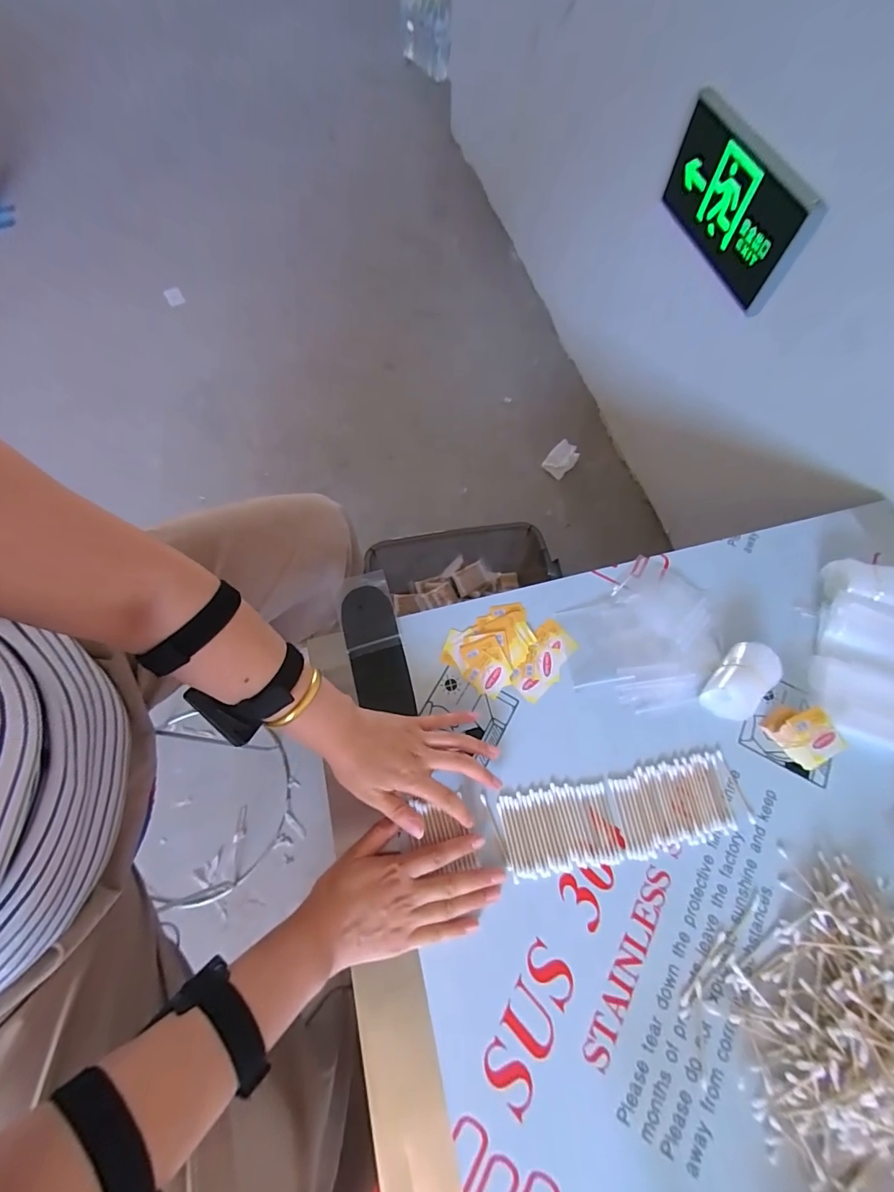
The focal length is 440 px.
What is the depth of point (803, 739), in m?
0.439
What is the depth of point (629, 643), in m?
0.510
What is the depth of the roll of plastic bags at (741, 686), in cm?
48.0
